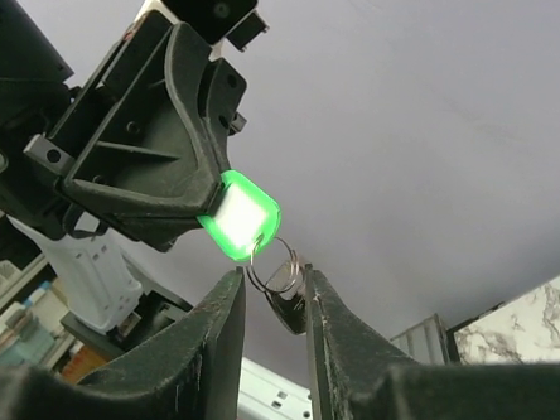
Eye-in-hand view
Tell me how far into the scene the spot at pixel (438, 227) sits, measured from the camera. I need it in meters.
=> Around 0.649 m
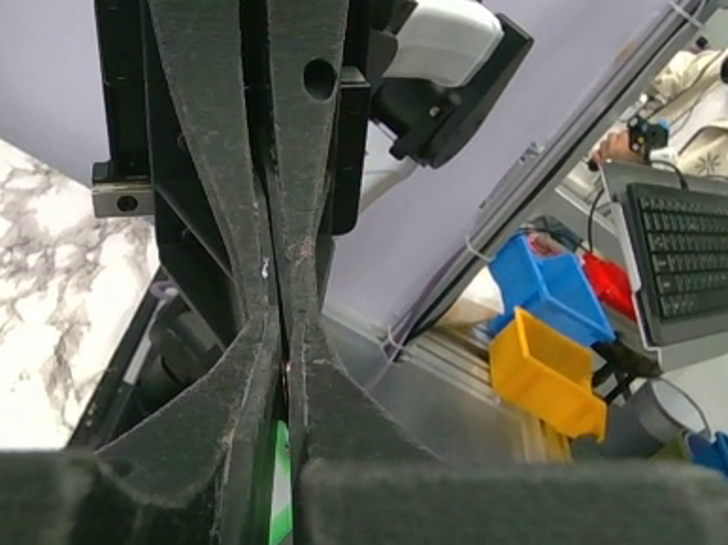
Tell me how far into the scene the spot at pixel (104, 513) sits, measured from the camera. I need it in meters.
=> Around 0.041 m
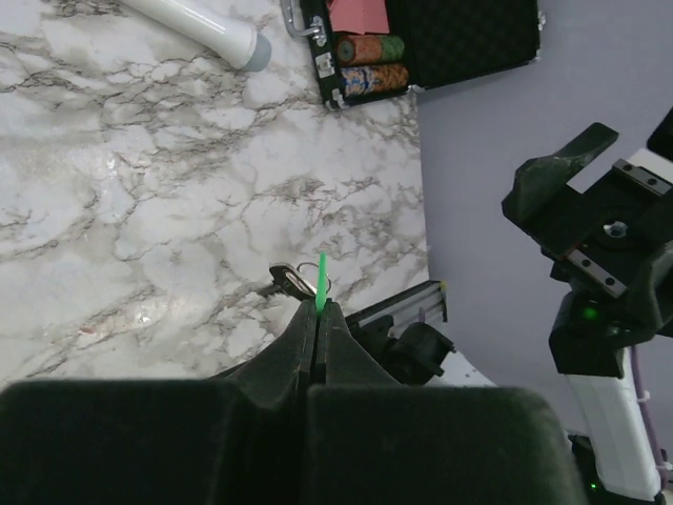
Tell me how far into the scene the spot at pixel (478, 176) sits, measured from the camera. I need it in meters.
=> Around 0.795 m
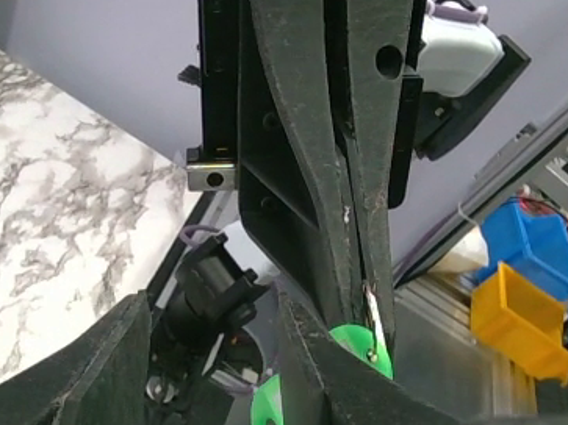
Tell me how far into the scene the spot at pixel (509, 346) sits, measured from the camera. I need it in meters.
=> Around 0.988 m
